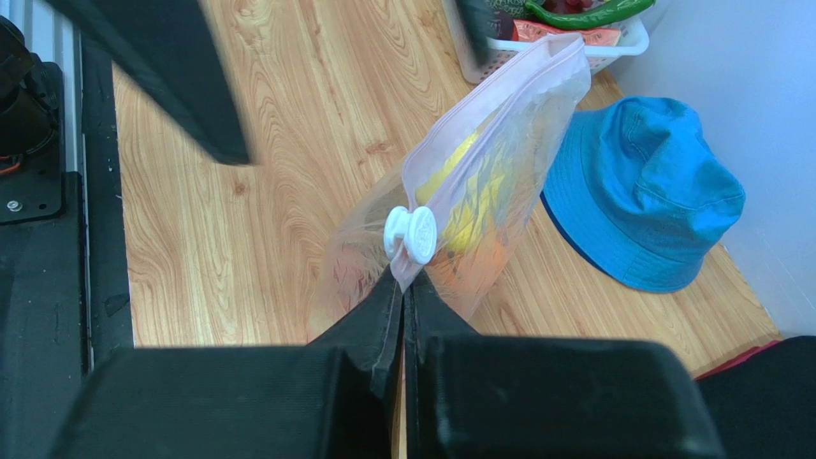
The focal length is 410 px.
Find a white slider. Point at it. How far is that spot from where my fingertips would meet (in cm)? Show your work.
Where the fingertips would meet: at (400, 275), depth ≈ 14.9 cm
White slider: at (409, 227), depth ≈ 10.9 cm
Forward = object depth - fingertip depth = 10.9 - 14.9 = -4.0 cm
Right of the fingertips ≈ 0.2 cm
Down from the fingertips ≈ -1.7 cm
Total distance = √(forward² + right² + down²) = √((-4.0)² + 0.2² + (-1.7)²) = 4.4 cm
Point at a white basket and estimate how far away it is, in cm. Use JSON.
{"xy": [602, 55], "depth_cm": 51.1}
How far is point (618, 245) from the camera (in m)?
0.49
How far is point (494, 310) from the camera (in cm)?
44.9
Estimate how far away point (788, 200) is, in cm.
47.1
